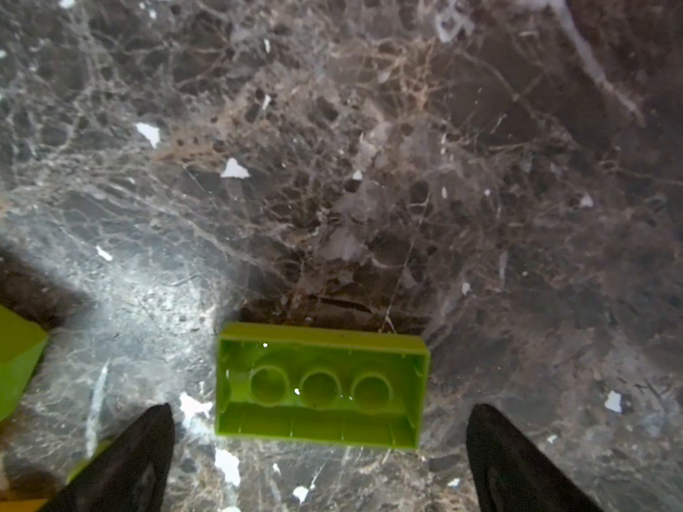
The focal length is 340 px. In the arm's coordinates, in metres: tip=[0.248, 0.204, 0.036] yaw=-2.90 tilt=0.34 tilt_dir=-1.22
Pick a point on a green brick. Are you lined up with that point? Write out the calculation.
Green brick: pixel (306, 383)
Going straight down, the gripper lands at: (315, 396)
Gap right in the picture ≈ -0.003 m
Gap up in the picture ≈ 0.004 m
Picture right, in the arm's axes = (cos(yaw), sin(yaw)) = (cos(-2.90), sin(-2.90)) = (-0.971, -0.239)
Picture up, in the arm's axes = (-sin(yaw), cos(yaw)) = (0.239, -0.971)
Move = gap right * picture right + gap up * picture up = -0.003 * (-0.971, -0.239) + 0.004 * (0.239, -0.971) = (0.004, -0.003) m
New position = tip + move = (0.248, 0.204) + (0.004, -0.003) = (0.252, 0.201) m
Distance to move = sqrt(0.004^2 + (-0.003)^2) = 0.005 m
Lined up (within 0.02 m)? 0.005 < 0.02, so yes
